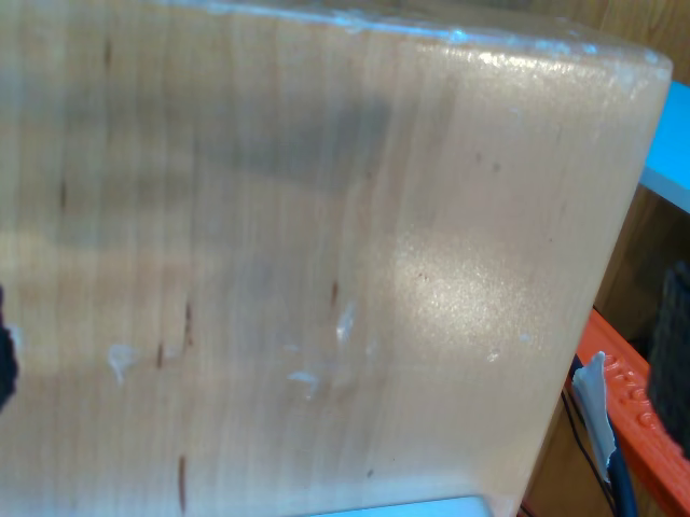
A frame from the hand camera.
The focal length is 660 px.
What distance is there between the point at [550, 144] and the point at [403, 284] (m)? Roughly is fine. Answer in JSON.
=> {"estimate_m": 0.04}
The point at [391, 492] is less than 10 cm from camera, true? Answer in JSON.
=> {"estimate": false}
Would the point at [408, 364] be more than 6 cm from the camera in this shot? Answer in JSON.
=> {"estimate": true}
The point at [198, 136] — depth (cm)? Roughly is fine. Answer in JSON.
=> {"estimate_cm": 11}
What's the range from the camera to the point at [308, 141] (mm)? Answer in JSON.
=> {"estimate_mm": 114}
